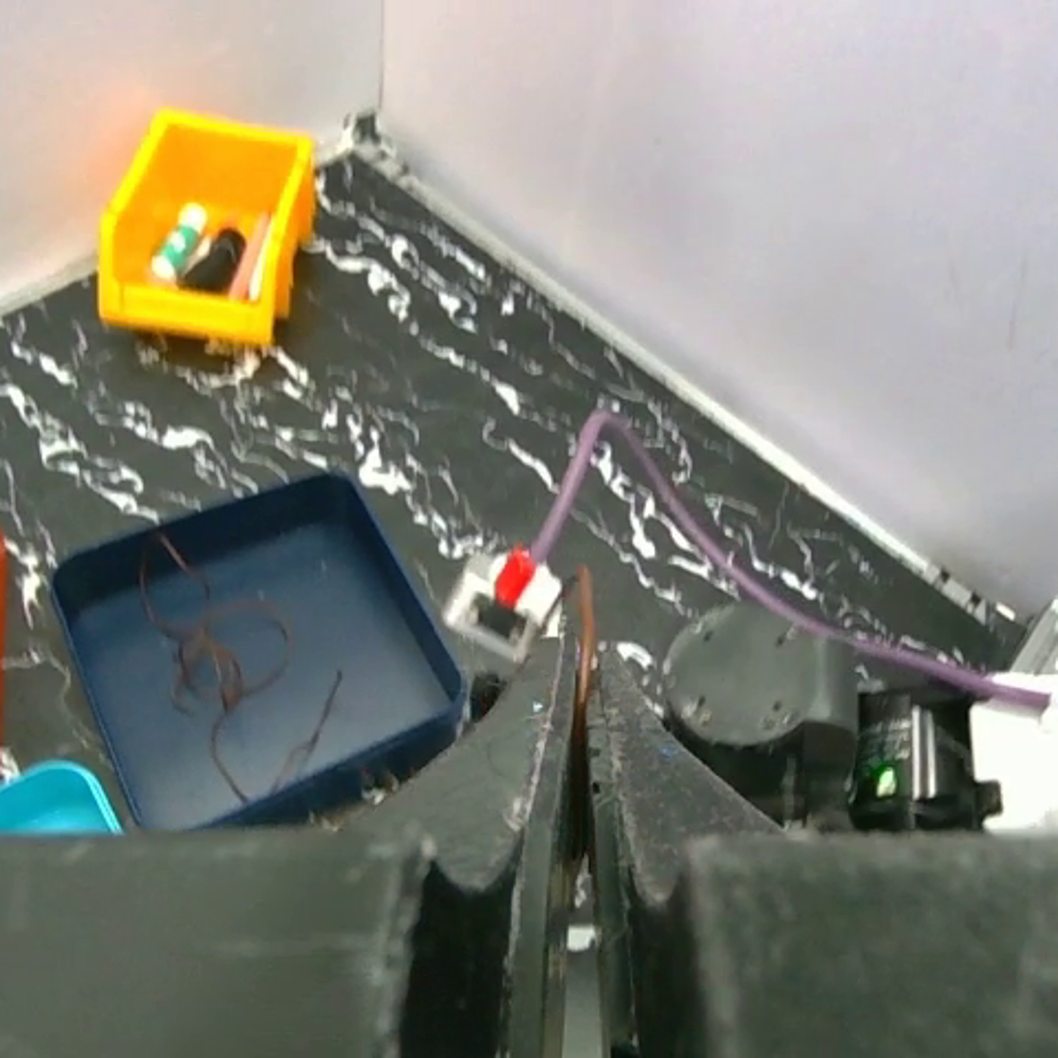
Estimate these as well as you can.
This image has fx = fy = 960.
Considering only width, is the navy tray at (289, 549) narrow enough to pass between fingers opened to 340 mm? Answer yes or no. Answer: Yes.
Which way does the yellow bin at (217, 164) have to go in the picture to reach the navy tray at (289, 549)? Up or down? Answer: Down.
